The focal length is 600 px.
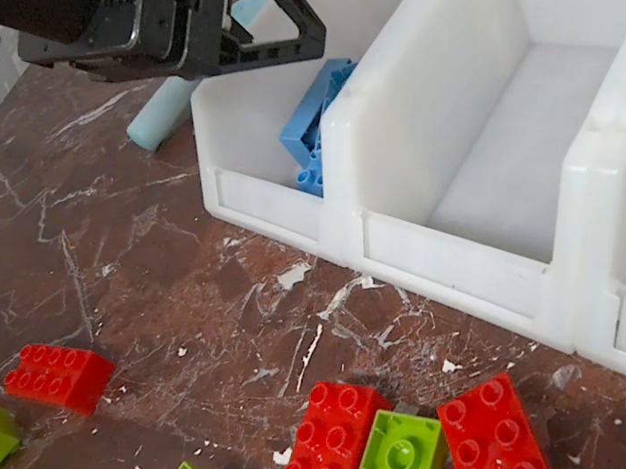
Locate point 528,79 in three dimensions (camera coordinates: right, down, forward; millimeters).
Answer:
(123, -82, 325)

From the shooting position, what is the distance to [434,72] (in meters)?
0.289

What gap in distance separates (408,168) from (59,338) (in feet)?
0.927

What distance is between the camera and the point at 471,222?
0.294 metres

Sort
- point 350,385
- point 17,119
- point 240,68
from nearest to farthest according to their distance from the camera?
point 240,68, point 350,385, point 17,119

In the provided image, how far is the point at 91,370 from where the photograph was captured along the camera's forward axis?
383 mm

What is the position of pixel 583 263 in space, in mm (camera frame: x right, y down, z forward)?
(91, 9, 188)

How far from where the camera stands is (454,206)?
0.306 meters

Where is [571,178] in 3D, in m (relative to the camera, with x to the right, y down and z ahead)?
(0.085, -0.017, 0.185)

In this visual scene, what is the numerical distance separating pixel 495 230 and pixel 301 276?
4.58 inches

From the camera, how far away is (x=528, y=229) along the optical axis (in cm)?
27.2

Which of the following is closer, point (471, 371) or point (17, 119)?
point (471, 371)

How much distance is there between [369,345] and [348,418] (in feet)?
0.149

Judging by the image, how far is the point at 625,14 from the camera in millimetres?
280

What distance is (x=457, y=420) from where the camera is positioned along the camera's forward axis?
8.66 inches

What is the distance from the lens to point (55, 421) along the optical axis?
0.396 metres

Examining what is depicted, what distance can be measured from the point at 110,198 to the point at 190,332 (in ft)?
0.616

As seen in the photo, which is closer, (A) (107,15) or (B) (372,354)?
(A) (107,15)

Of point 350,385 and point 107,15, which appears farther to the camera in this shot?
point 350,385

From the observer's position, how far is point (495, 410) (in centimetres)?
21.8

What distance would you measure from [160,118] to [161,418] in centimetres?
24.6

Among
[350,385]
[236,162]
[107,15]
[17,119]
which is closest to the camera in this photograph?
[107,15]

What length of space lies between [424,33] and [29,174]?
475 mm
